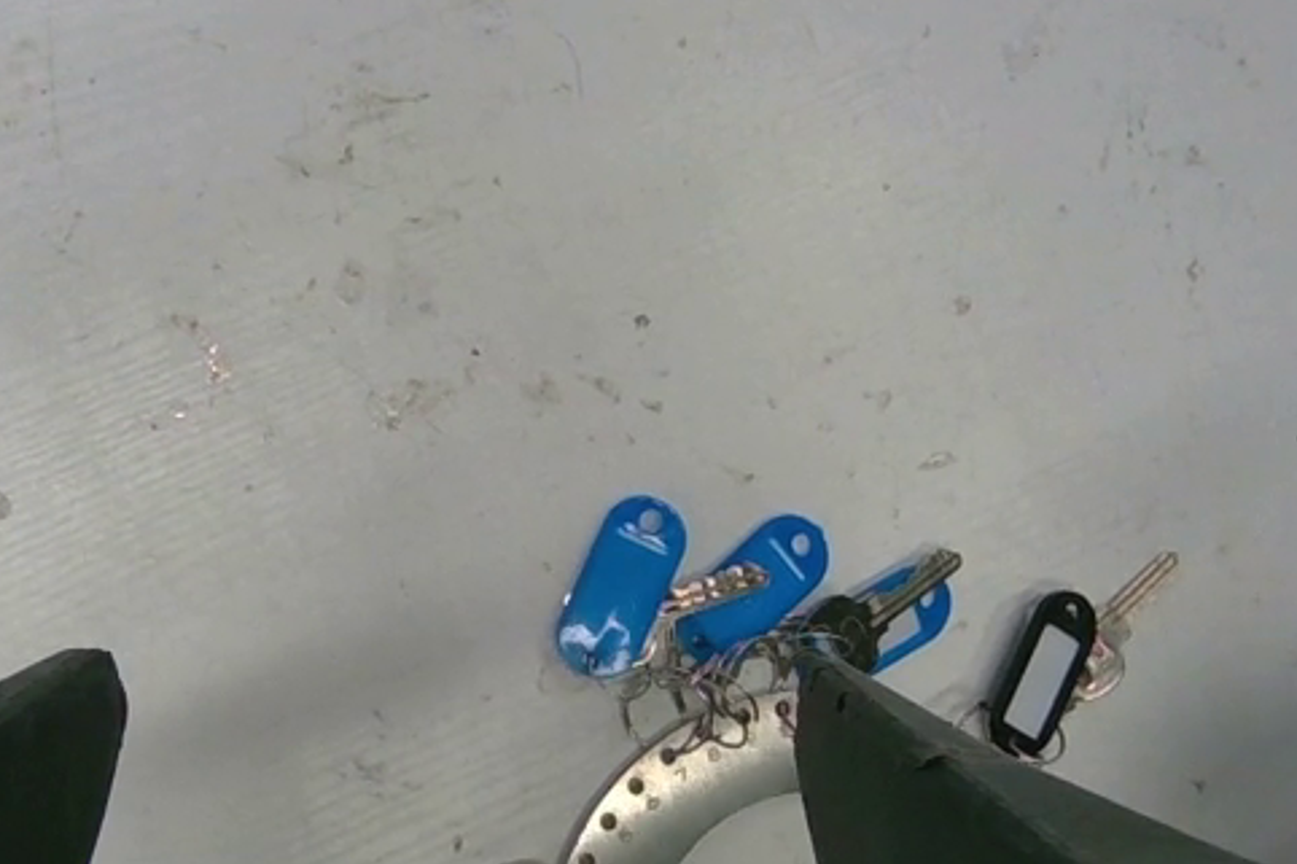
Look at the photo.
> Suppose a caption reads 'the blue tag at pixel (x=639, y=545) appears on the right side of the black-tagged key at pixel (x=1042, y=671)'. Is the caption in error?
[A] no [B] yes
[B]
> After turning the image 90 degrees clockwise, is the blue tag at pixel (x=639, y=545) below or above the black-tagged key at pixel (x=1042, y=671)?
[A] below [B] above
[B]
